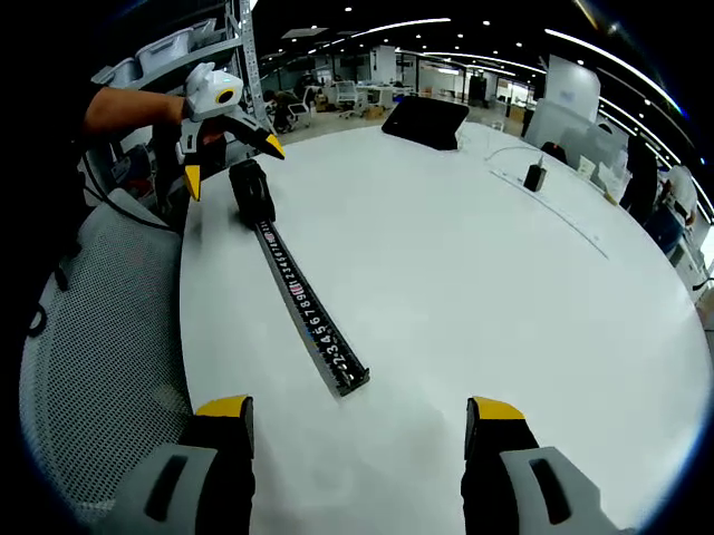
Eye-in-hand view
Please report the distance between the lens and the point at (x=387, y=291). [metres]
0.214
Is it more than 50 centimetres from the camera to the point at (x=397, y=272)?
no
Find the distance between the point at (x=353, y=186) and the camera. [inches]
13.7
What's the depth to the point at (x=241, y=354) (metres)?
0.177
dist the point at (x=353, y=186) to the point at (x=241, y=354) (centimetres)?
28.7
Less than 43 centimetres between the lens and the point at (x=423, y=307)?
yes
